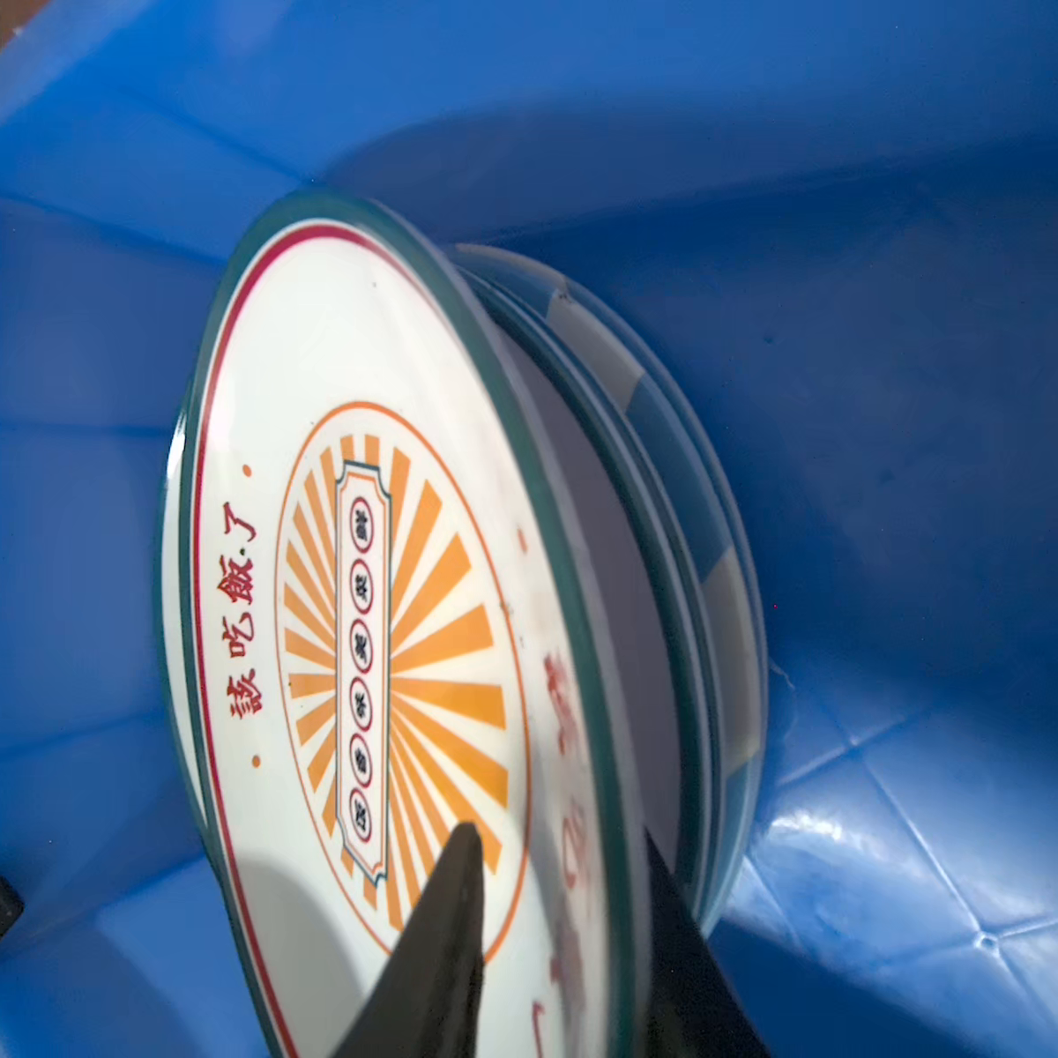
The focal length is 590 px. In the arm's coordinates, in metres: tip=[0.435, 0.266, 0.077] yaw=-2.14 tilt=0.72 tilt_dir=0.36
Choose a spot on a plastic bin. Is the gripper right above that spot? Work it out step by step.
Plastic bin: pixel (1012, 266)
Spot straight below the gripper: (538, 853)
Error right in the picture ≈ 0.060 m
Error up in the picture ≈ 0.090 m
Picture right, in the arm's axes = (cos(yaw), sin(yaw)) = (cos(-2.14), sin(-2.14)) = (-0.539, -0.842)
Picture up, in the arm's axes = (-sin(yaw), cos(yaw)) = (0.842, -0.539)
Move = error right * picture right + error up * picture up = 0.060 * (-0.539, -0.842) + 0.090 * (0.842, -0.539) = (0.043, -0.099) m
Target = tip + move = (0.435, 0.266) + (0.043, -0.099) = (0.478, 0.167) m
Length of the move = sqrt(0.043^2 + (-0.099)^2) = 0.108 m
Lined up (within 0.02 m)? 0.108 >= 0.02, so no
